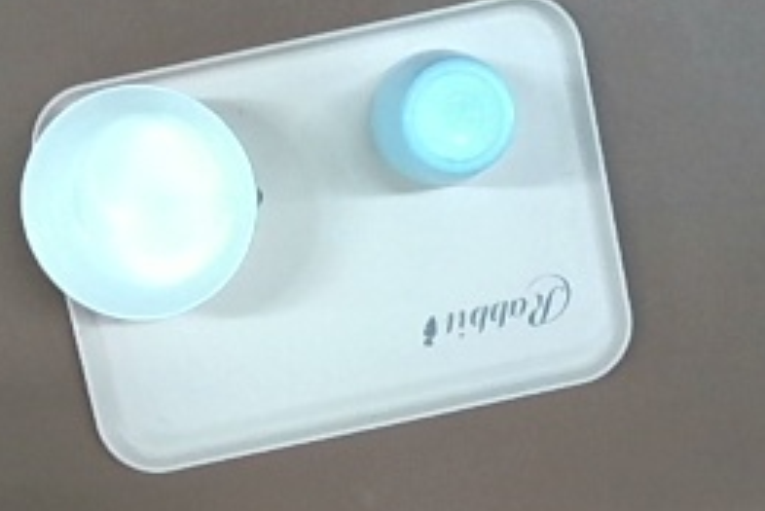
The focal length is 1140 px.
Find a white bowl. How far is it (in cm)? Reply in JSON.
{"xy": [141, 176], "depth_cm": 60.8}
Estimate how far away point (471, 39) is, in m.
0.623
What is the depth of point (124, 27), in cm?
62.0
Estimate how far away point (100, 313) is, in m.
0.634
